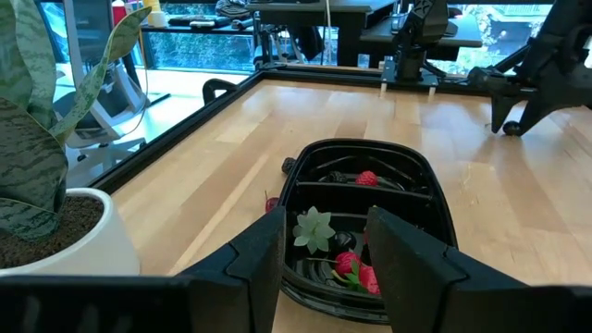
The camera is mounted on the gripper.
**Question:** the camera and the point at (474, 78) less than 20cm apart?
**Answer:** No

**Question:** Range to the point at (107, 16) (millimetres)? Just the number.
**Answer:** 1485

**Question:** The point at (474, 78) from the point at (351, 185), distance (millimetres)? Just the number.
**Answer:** 292

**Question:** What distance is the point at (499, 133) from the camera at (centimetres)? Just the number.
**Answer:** 50.0

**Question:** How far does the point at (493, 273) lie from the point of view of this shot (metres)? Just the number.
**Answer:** 0.061

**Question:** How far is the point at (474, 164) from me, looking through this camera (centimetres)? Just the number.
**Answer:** 42.1

